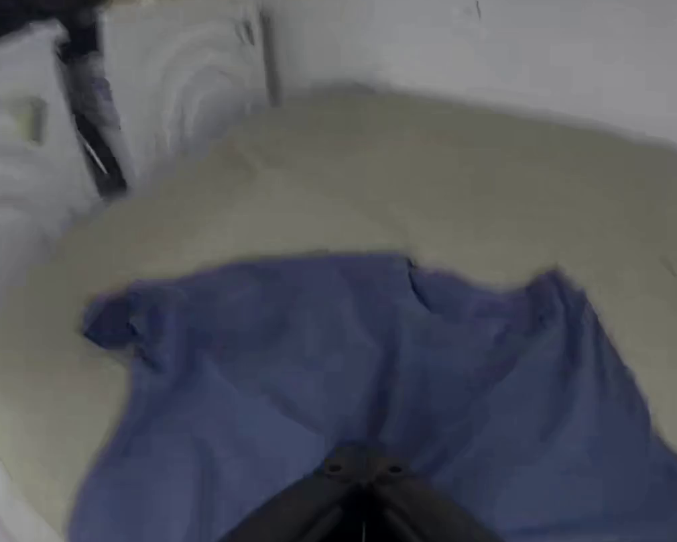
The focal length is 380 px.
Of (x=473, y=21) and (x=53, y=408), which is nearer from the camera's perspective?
(x=53, y=408)

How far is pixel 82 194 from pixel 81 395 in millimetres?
501

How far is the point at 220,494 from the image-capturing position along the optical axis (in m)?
0.209

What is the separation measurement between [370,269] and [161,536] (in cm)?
28.4

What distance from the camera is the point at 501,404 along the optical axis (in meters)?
0.242

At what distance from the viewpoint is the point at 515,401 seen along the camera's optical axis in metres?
0.242

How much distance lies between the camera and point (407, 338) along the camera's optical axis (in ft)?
0.972

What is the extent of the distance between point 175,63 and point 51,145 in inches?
14.04

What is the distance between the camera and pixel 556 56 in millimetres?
787

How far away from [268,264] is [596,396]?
318 mm

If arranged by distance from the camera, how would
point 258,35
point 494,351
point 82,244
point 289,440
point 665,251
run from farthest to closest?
point 258,35 > point 82,244 > point 665,251 > point 494,351 > point 289,440

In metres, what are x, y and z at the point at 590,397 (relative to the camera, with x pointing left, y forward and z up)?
(-0.189, 0.233, -0.094)

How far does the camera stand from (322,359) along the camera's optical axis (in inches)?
11.24

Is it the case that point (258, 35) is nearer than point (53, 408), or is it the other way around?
point (53, 408)

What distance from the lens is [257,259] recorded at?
1.270ft

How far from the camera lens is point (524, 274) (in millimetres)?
341

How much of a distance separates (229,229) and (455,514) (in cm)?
41.2

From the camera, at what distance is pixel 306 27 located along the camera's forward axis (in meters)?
1.020

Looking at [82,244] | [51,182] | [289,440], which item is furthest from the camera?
[51,182]

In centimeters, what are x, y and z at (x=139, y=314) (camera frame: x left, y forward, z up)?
(18.4, 32.1, -3.8)

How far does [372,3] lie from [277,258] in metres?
0.918

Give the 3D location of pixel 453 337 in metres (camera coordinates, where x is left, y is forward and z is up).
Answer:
(-0.092, 0.292, -0.053)

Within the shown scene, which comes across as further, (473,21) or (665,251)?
(473,21)
